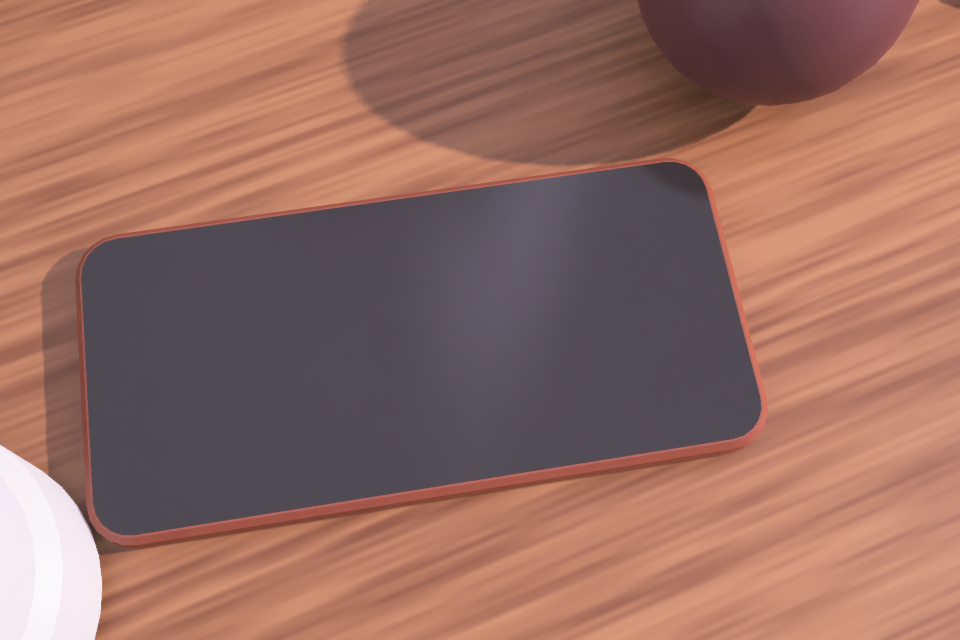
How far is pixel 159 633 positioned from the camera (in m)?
0.25

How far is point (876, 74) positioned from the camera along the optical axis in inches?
12.07

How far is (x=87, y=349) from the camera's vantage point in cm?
26.6

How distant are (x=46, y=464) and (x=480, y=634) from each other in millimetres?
109

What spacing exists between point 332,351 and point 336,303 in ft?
0.04

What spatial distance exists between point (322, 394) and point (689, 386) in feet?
0.28

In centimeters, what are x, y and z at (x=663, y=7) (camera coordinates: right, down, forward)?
(4.3, -7.4, 26.5)

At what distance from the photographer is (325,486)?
0.26 m

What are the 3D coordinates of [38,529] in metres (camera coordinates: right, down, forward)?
(-0.089, 0.042, 0.226)

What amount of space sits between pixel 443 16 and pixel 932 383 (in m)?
0.16

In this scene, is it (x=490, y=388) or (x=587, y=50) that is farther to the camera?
(x=587, y=50)

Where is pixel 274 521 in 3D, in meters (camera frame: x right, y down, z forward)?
(-0.047, 0.046, 0.255)

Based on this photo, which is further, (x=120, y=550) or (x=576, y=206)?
(x=576, y=206)

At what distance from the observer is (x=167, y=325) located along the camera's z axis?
0.881 feet

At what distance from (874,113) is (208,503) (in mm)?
200

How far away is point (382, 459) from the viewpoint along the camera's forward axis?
259 mm

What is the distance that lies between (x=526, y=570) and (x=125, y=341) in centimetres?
10.9

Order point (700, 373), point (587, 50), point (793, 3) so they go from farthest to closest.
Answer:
point (587, 50), point (700, 373), point (793, 3)

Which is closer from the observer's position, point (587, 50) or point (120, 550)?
point (120, 550)

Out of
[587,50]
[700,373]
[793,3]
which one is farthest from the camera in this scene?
[587,50]

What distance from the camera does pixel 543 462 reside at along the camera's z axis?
25.9 cm

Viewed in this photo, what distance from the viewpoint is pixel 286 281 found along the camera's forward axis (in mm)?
273

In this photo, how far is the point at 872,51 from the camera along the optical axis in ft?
0.86
